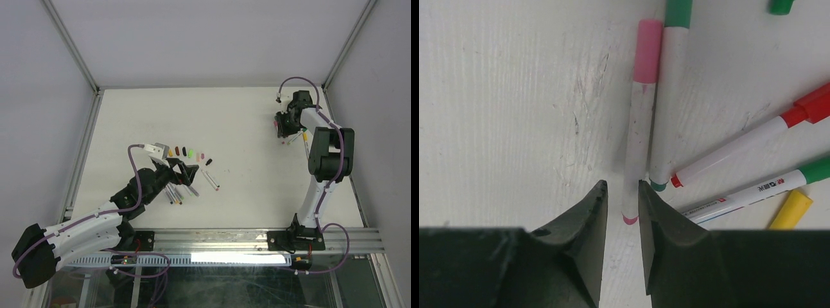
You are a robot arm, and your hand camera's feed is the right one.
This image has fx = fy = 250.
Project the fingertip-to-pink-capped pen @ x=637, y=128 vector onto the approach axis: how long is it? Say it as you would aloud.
Two centimetres

